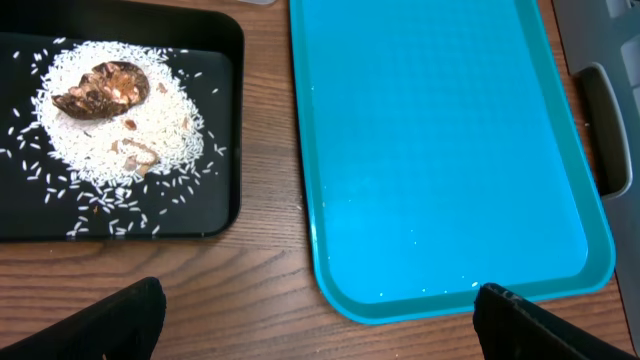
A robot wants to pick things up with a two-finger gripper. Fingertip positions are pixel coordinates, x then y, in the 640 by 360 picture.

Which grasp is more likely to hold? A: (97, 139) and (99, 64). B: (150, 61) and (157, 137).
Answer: A

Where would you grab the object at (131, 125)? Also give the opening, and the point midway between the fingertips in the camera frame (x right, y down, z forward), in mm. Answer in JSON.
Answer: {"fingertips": [[52, 109], [161, 93]], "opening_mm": 78, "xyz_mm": [-168, -63, 256]}

